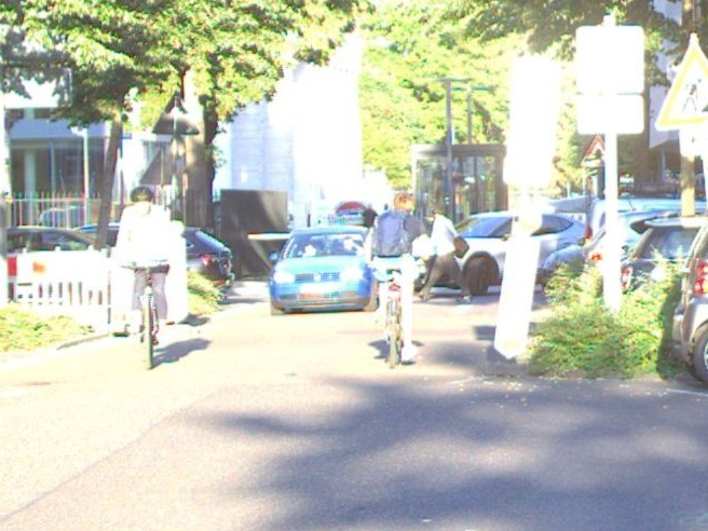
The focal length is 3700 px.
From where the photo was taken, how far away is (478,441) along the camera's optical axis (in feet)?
81.3

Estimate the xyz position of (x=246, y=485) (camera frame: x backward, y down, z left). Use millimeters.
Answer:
(-20913, 1230, 603)

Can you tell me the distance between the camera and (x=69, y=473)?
2193 centimetres

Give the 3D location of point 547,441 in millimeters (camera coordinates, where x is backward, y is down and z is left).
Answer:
(-24185, 1151, -1268)

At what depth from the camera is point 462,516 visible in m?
18.6

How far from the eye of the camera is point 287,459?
74.4 ft

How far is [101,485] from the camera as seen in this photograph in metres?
21.1

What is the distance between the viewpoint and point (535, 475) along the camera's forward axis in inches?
841

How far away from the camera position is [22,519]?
1873 cm

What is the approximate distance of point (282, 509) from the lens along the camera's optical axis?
19.3 m

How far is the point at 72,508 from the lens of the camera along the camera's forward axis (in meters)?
19.5
